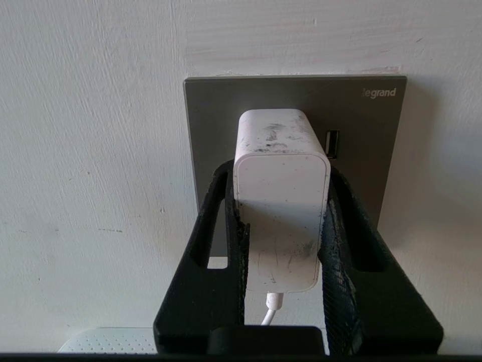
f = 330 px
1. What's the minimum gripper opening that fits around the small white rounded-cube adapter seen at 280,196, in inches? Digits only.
1.1
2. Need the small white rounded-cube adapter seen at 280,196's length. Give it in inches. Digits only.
2.8
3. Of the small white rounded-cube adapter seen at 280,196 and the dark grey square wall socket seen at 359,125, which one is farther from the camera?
dark grey square wall socket
